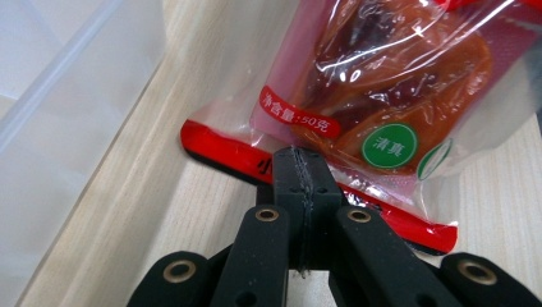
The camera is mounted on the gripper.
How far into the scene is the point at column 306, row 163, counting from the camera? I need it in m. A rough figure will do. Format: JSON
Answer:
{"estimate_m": 0.09}
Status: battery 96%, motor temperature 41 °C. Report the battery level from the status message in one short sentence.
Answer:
The battery level is 96%.
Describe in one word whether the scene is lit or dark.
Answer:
Lit
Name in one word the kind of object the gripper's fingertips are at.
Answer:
Packet
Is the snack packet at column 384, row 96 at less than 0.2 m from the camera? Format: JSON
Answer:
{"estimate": true}
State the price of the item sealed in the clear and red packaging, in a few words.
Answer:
Can't tell from the photo.
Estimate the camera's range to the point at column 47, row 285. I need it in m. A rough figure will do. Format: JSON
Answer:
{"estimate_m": 0.09}
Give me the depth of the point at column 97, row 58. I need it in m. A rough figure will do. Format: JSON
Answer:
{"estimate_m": 0.08}
